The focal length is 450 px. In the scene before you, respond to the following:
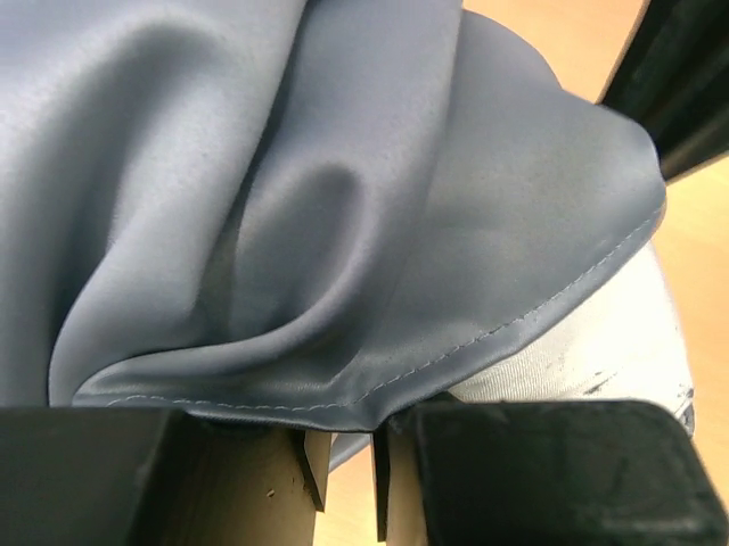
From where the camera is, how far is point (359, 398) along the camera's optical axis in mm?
71

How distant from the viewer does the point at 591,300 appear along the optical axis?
89 mm

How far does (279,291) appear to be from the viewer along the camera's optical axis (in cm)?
6.9

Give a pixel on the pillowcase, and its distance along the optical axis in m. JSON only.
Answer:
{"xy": [343, 171], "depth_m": 0.063}

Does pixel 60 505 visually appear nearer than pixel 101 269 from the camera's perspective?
Yes

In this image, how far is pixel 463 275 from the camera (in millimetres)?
74

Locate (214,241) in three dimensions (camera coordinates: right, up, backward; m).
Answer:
(-0.023, 0.006, -0.066)

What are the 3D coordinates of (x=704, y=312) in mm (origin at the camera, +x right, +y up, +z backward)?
(203, -20, -266)

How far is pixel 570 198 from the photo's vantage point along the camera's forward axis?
0.078 metres

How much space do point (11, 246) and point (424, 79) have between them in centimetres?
6.4

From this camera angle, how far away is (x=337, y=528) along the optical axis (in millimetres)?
225

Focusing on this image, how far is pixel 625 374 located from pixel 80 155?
10.7 centimetres

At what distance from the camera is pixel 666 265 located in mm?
268

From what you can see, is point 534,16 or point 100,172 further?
point 534,16

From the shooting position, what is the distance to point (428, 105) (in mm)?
66

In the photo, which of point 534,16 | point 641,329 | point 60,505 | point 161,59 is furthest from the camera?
point 534,16

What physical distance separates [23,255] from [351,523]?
0.211 metres

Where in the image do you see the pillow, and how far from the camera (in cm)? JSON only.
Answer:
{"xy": [592, 354], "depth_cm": 9.0}

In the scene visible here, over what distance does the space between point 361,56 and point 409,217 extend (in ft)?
0.084
